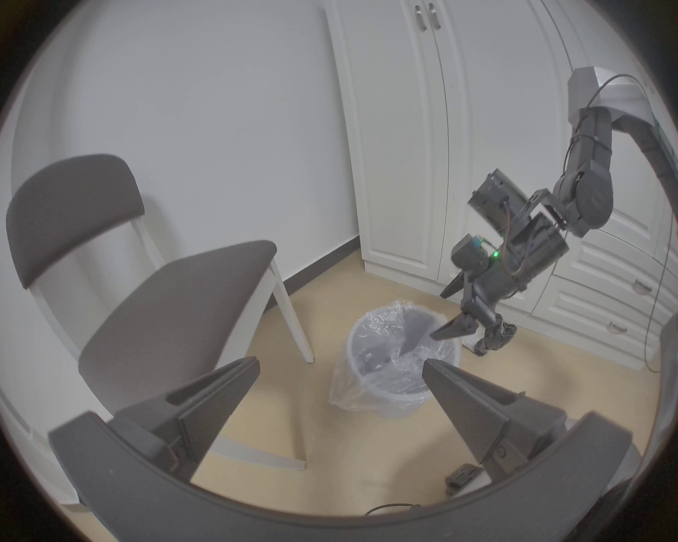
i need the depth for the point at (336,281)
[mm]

Roughly 988 millimetres

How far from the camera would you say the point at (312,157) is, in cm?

Roughly 80.4 centimetres

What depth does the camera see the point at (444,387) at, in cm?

Roughly 6.8 centimetres

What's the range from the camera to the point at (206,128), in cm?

Roughly 44.3 centimetres

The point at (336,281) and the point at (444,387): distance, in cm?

Roughly 92.1 centimetres

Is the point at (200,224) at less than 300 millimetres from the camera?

No

